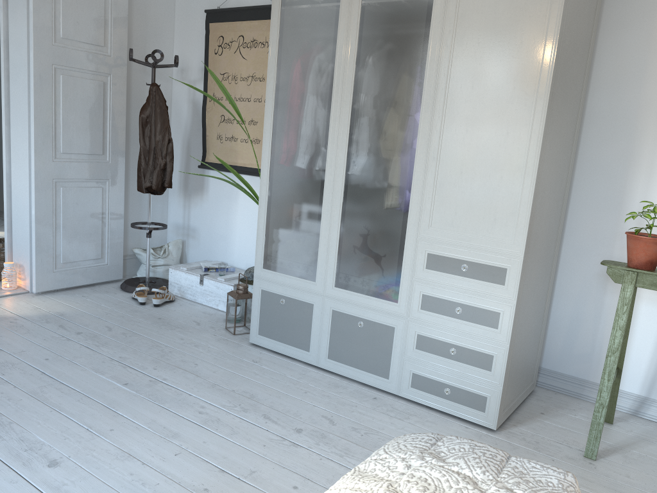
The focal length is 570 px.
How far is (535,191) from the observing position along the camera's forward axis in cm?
227

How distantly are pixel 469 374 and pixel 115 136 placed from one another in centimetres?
295

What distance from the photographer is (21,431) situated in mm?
2126

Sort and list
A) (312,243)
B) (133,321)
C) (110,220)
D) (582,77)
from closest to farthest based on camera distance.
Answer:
1. (582,77)
2. (133,321)
3. (110,220)
4. (312,243)

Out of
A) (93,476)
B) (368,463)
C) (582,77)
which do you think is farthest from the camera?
(582,77)

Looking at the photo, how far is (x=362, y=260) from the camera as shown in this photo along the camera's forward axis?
5.19 meters

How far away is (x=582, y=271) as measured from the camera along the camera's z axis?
288 cm

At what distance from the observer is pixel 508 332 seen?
93.3 inches

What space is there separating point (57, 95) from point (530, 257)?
3.05 meters

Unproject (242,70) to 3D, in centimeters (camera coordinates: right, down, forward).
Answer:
(-60, -130, 397)

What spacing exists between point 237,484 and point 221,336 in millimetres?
1465

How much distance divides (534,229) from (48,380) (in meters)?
2.24

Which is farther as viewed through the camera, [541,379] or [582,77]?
[541,379]

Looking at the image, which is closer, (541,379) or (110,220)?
(541,379)

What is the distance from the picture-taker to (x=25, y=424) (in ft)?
7.14

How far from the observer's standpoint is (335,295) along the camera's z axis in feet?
9.36

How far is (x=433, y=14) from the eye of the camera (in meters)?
2.41

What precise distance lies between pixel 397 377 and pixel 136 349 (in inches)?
54.4

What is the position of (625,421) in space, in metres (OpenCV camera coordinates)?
(1.40, 0.78, 2.68)

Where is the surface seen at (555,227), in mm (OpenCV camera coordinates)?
(1069, -138, 2681)

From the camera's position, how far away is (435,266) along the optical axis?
253cm

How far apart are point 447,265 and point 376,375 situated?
0.67 meters

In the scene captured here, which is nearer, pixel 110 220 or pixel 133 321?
pixel 133 321
